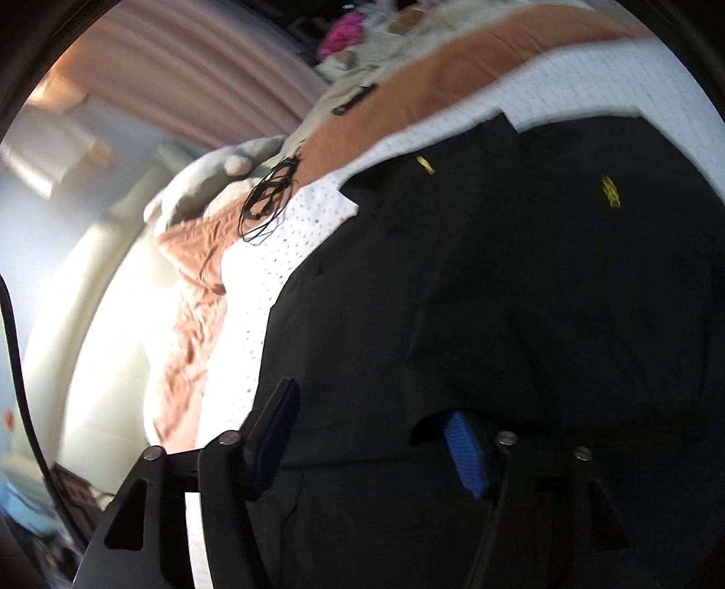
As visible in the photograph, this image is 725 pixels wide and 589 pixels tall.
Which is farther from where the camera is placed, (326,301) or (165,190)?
(165,190)

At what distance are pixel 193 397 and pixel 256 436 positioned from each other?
2.141 ft

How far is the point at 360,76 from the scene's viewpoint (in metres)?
0.65

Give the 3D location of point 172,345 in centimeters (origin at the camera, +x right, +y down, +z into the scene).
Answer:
(-60.2, 9.8, 72.9)

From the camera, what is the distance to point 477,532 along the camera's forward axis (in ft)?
0.36

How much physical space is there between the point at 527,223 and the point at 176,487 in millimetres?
242

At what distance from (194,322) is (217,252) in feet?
0.85

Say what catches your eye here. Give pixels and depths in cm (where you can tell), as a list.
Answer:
- yellow tag (425, 164): 31.0 cm
- yellow logo (611, 191)

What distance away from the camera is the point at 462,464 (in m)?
0.08

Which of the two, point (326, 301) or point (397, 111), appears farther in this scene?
point (397, 111)

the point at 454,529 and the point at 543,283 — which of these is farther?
the point at 543,283

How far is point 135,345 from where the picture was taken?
76.7 centimetres

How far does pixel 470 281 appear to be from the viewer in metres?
0.19

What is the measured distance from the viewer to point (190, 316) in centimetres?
78.1

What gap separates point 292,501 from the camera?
0.21 meters

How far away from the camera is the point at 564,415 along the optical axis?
0.11 metres

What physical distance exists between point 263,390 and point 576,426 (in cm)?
31.0

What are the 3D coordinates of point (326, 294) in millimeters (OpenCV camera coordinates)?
(-44, -22, 319)
